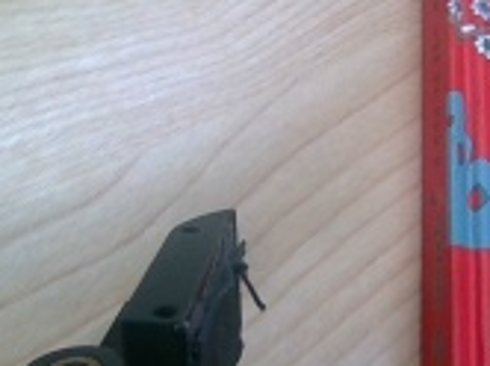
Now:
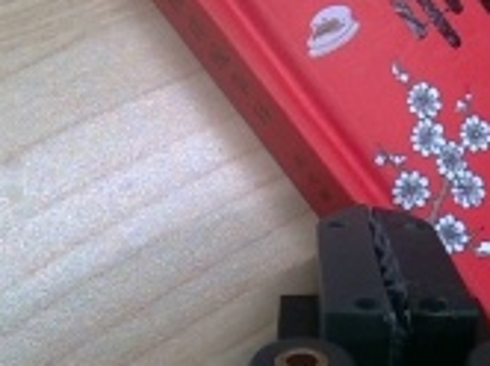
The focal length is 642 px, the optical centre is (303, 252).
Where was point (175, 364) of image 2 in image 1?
[374, 315]
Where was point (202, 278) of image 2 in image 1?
[385, 255]
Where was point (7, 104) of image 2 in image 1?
[258, 136]
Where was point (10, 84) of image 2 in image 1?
[258, 120]
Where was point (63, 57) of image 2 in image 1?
[287, 97]
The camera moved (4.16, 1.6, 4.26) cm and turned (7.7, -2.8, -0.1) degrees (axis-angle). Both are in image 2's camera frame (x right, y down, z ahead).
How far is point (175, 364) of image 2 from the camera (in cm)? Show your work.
In image 1: (374, 315)
Lens distortion: small
With the camera's turn undone = (374, 315) rotated by (-7.7, 2.8, 0.1) degrees = (408, 405)
Disparity in x = 408 - 175 = 233 px
Pixels from centre = 408 - 303 = 105 px
Depth = (focal length × move right - pixels from centre × move ahead) / disparity = (642 × 4.16 - 105 × 4.26) / 233 = (2670.72 - 447.3) / 233 = 2223.42 / 233 = 9.5 cm
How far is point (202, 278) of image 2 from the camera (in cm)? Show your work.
In image 1: (385, 255)
Lens distortion: small
With the camera's turn undone = (385, 255) rotated by (-7.7, 2.8, 0.1) degrees = (418, 342)
Disparity in x = 418 - 202 = 216 px
Pixels from centre = 418 - 303 = 115 px
Depth = (focal length × move right - pixels from centre × move ahead) / disparity = (642 × 4.16 - 115 × 4.26) / 216 = (2670.72 - 489.9) / 216 = 2180.82 / 216 = 10.1 cm
